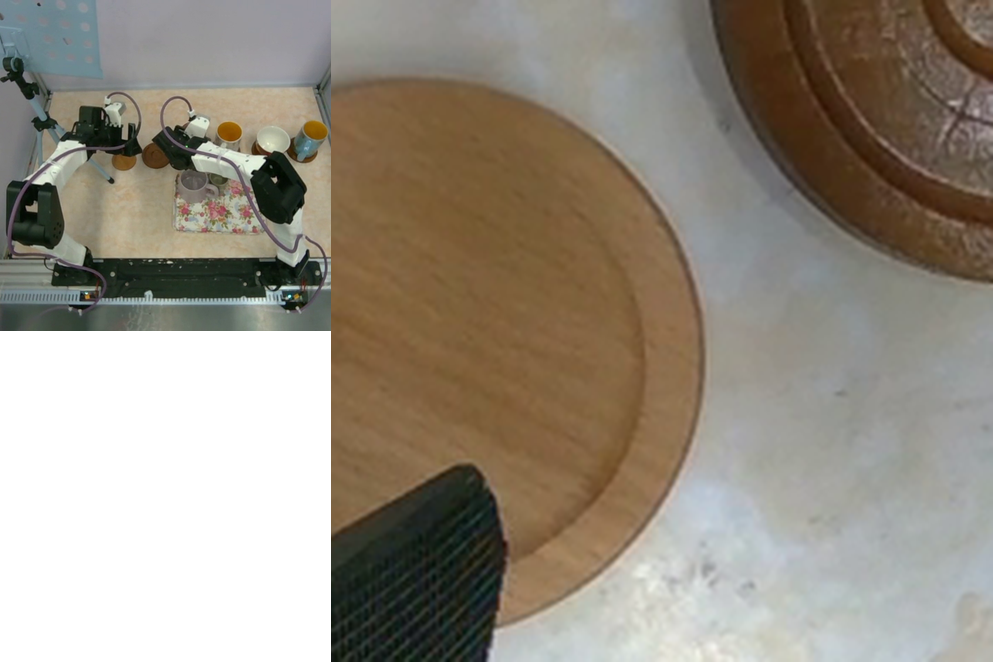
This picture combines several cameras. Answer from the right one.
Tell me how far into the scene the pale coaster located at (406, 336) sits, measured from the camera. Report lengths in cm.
24.2cm

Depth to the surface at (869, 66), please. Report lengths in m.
0.245m

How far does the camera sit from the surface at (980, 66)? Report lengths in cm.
24.9cm

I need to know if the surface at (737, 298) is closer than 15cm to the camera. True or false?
false

